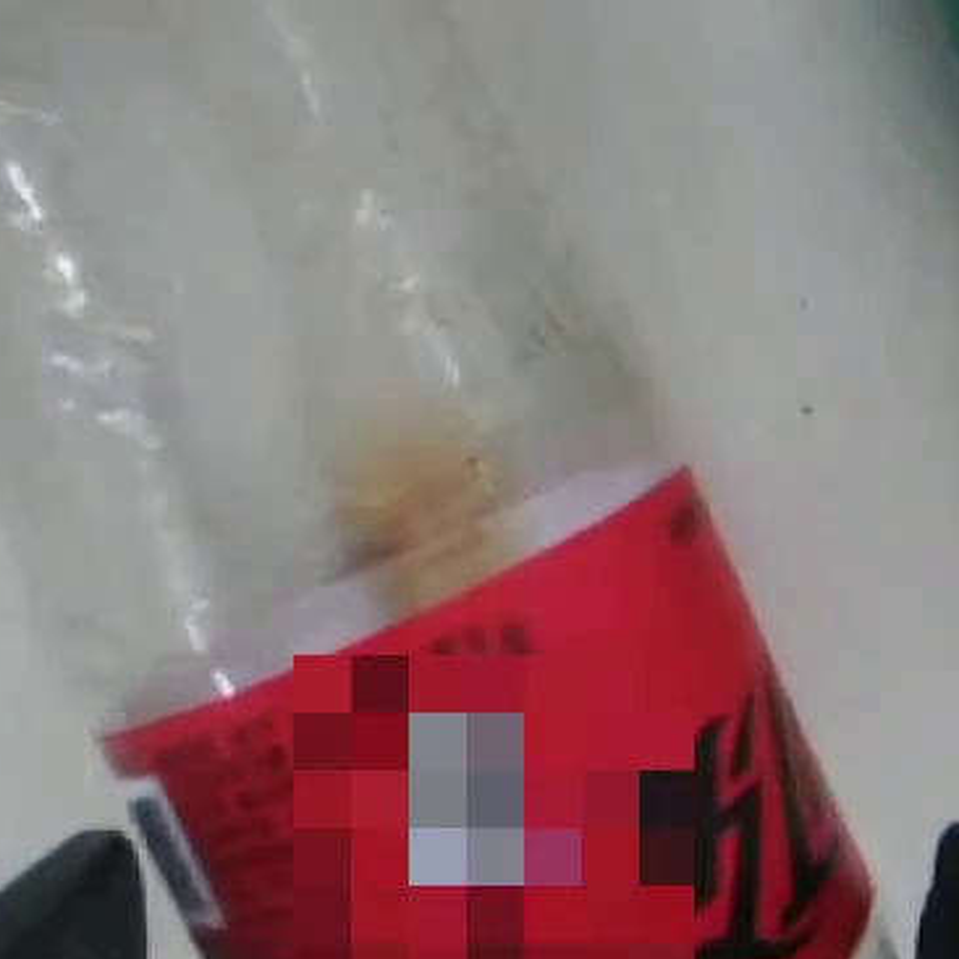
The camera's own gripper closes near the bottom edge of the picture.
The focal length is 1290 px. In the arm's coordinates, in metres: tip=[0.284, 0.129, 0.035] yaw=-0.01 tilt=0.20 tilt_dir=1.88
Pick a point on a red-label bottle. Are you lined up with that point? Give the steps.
Red-label bottle: at (496, 915)
Going straight down, the gripper lands at: (534, 918)
Offset right in the image: about -0.002 m
Offset up in the image: about 0.009 m
Image right, in the arm's axes = (cos(yaw), sin(yaw)) = (cos(-0.01), sin(-0.01)) = (1.000, -0.010)
Image up, in the arm's axes = (-sin(yaw), cos(yaw)) = (0.010, 1.000)
Move = offset right * image right + offset up * image up = -0.002 * (1.000, -0.010) + 0.009 * (0.010, 1.000) = (-0.002, 0.009) m
Goal = tip + move = (0.284, 0.129) + (-0.002, 0.009) = (0.282, 0.138) m
Distance to move = sqrt((-0.002)^2 + 0.009^2) = 0.009 m
Lined up (within 0.02 m)? 0.009 < 0.02, so yes
